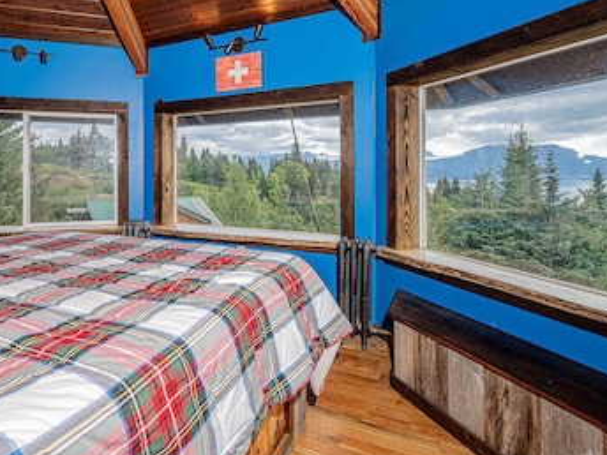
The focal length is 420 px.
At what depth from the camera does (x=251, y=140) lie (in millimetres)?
3749

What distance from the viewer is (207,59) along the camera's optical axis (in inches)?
142

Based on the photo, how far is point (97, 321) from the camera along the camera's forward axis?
1146 mm

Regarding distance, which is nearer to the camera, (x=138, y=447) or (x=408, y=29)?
(x=138, y=447)

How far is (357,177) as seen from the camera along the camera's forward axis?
3.39m

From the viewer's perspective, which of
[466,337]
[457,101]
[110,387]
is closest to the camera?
[110,387]

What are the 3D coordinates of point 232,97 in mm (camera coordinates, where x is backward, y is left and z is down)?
(-3566, 655, -1153)

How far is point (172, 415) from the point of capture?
1.01 metres

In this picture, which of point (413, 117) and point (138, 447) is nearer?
point (138, 447)

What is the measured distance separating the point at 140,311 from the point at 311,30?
111 inches

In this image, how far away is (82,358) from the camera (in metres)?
0.93

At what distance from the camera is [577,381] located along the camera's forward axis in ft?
6.31

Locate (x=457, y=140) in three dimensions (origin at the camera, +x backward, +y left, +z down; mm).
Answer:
(-2841, -916, -570)

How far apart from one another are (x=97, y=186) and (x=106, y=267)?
247cm

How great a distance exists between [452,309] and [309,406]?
0.97 meters

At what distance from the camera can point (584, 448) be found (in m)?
1.81

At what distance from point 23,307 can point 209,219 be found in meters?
2.80

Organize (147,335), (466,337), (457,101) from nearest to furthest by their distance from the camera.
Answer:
1. (147,335)
2. (466,337)
3. (457,101)

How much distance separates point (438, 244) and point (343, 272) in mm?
678

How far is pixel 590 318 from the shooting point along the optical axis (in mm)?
1918

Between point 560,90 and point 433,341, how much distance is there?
1383 mm

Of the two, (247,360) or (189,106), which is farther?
(189,106)

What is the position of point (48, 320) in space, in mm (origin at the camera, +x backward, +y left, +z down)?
(-1123, 732, 265)
